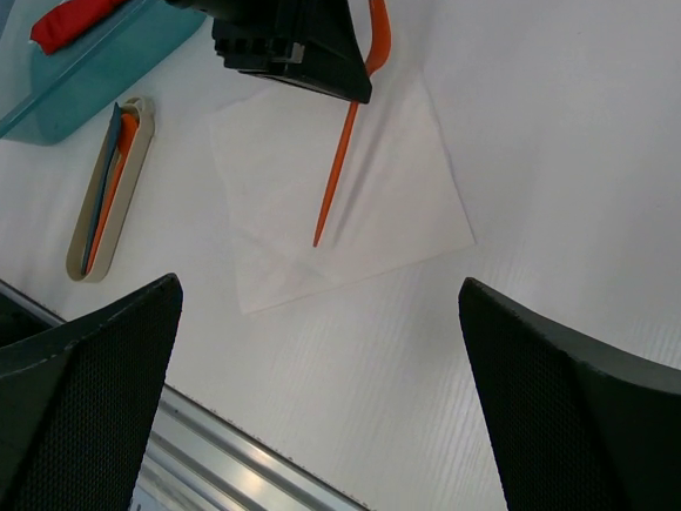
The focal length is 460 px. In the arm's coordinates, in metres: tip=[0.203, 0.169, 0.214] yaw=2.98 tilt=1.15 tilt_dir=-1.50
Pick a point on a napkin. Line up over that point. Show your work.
Napkin: at (397, 214)
Going straight down, the gripper lands at: (449, 310)
Error right in the image ≈ -0.035 m
Error up in the image ≈ 0.072 m
Image right, in the arm's axes = (cos(yaw), sin(yaw)) = (cos(2.98), sin(2.98)) = (-0.987, 0.161)
Image up, in the arm's axes = (-sin(yaw), cos(yaw)) = (-0.161, -0.987)
Move = error right · image right + error up · image up = -0.035 · (-0.987, 0.161) + 0.072 · (-0.161, -0.987) = (0.023, -0.077) m
Target = tip + move = (0.203, 0.169) + (0.023, -0.077) = (0.226, 0.092) m
Length of the move = √(0.023² + (-0.077)²) = 0.080 m
Lined up before the move (within 0.02 m)? 0.080 ≥ 0.02, so no
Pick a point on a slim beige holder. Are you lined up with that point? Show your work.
Slim beige holder: at (139, 108)
Going straight down, the gripper lands at: (449, 310)
Error right in the image ≈ -0.309 m
Error up in the image ≈ 0.213 m
Image right, in the arm's axes = (cos(yaw), sin(yaw)) = (cos(2.98), sin(2.98)) = (-0.987, 0.161)
Image up, in the arm's axes = (-sin(yaw), cos(yaw)) = (-0.161, -0.987)
Move = error right · image right + error up · image up = -0.309 · (-0.987, 0.161) + 0.213 · (-0.161, -0.987) = (0.271, -0.260) m
Target = tip + move = (0.203, 0.169) + (0.271, -0.260) = (0.474, -0.091) m
Length of the move = √(0.271² + (-0.260)²) = 0.376 m
Lined up (within 0.02 m)? 0.376 ≥ 0.02, so no
